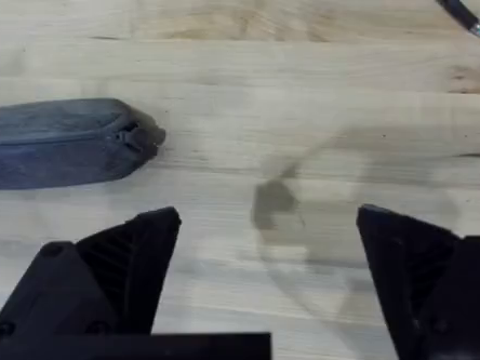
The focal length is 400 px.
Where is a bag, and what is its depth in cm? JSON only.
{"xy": [34, 141], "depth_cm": 34.1}
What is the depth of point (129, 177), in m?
0.427
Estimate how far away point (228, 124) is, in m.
0.410
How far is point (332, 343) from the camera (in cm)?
41.2
